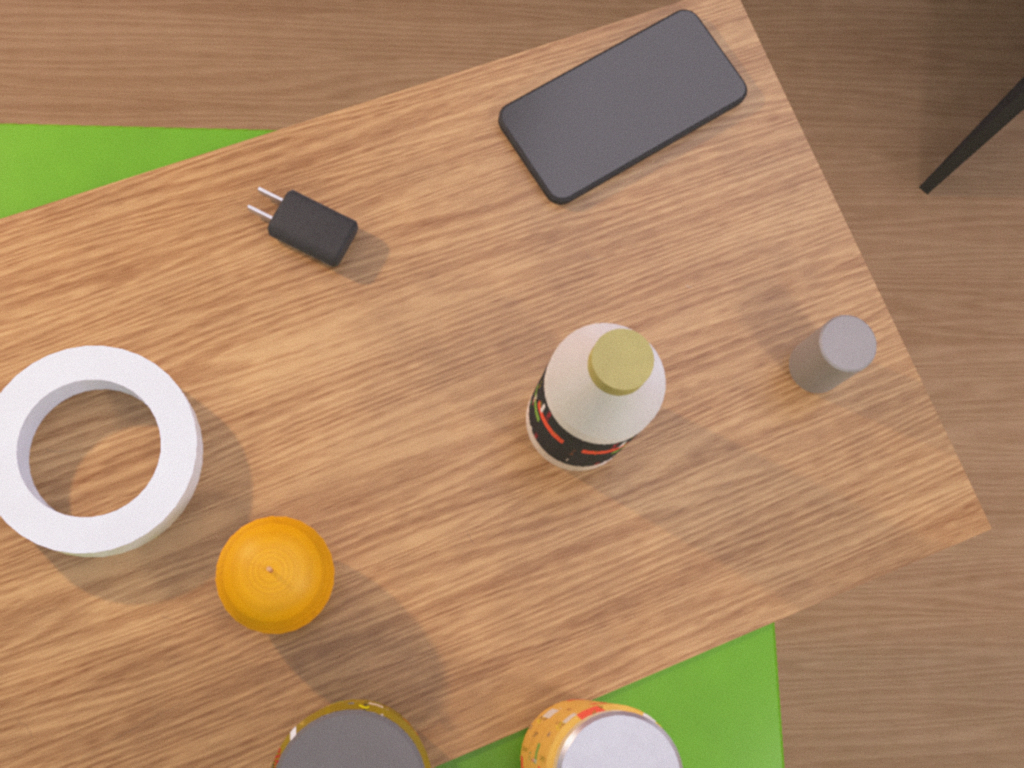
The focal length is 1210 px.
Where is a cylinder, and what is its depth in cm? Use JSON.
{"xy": [832, 354], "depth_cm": 67.6}
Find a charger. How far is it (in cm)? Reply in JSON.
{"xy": [309, 226], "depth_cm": 70.3}
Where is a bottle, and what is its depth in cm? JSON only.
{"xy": [595, 396], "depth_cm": 58.9}
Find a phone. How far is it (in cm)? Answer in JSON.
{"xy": [621, 106], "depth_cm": 75.0}
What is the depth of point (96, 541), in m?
0.64
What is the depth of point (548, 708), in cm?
66.1
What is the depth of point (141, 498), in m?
0.65
